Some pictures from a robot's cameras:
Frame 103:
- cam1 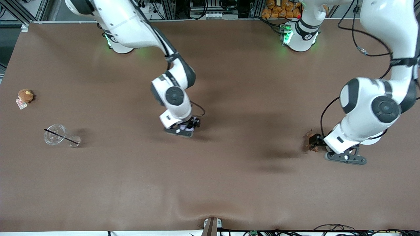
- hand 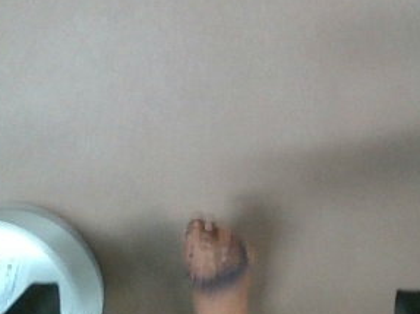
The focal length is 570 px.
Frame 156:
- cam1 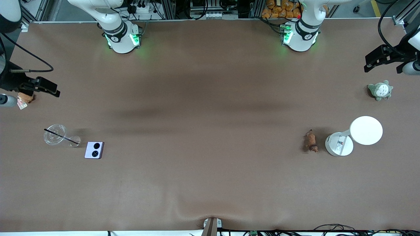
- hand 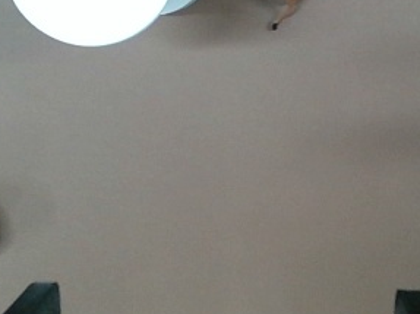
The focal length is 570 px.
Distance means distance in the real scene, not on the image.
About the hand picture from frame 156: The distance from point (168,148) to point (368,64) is 9.6 inches.
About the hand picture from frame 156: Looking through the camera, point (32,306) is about 5.7 inches away.
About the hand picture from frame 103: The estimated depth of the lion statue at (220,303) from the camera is 11.9 inches.
